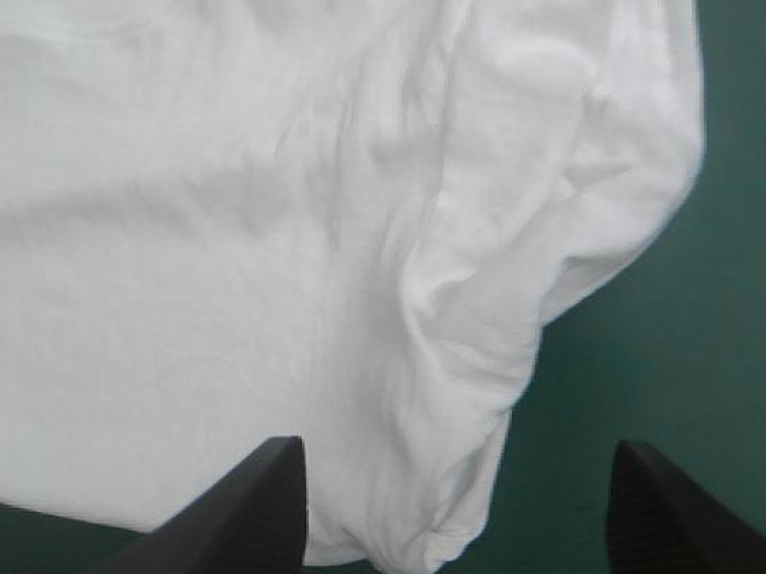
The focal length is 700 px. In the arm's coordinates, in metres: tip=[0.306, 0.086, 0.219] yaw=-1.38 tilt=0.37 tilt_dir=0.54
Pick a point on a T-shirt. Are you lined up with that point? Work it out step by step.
T-shirt: pixel (480, 340)
Where the gripper would land: (498, 389)
Gap right in the image ≈ -0.006 m
Gap up in the image ≈ 0.017 m
Image right, in the arm's axes = (cos(yaw), sin(yaw)) = (cos(-1.38), sin(-1.38)) = (0.190, -0.982)
Image up, in the arm's axes = (-sin(yaw), cos(yaw)) = (0.982, 0.190)
Move = gap right × image right + gap up × image up = -0.006 × (0.190, -0.982) + 0.017 × (0.982, 0.190) = (0.016, 0.009) m
Goal = tip + move = (0.306, 0.086) + (0.016, 0.009) = (0.322, 0.095) m
Length of the move = √(0.016² + 0.009²) = 0.018 m
Lined up (within 0.02 m)? 0.018 < 0.02, so yes
